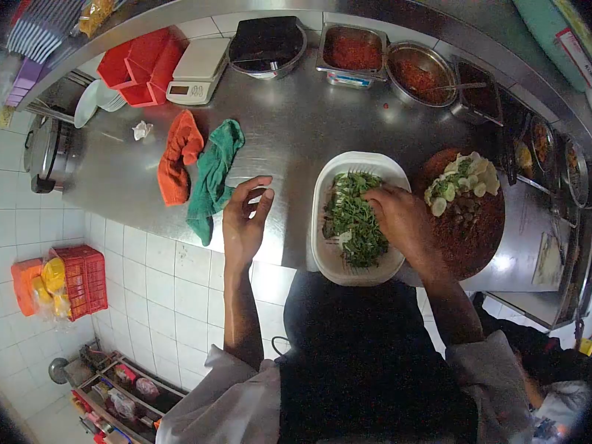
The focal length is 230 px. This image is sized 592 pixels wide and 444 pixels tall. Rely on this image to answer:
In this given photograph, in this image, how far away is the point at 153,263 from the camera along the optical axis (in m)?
1.481

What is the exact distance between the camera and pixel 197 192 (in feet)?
1.724

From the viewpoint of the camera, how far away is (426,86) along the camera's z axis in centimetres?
44.6

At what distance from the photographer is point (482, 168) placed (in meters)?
0.412

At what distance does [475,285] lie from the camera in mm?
509

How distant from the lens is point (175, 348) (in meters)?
1.480

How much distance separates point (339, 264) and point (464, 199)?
0.358 meters

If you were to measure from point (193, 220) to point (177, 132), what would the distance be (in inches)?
9.58

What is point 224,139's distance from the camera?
1.693ft

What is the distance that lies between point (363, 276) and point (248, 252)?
0.768ft

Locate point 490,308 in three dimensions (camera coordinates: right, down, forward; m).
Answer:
(1.415, 0.643, 1.108)

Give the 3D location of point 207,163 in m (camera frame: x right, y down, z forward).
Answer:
(-0.218, -0.142, 0.518)

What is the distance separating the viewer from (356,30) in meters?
0.430

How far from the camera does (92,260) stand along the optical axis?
1.331 meters

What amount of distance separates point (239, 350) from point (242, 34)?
707 millimetres

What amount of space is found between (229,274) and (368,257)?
306mm

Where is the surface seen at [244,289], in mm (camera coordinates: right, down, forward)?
(-84, 110, 352)

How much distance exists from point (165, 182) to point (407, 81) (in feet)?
2.233
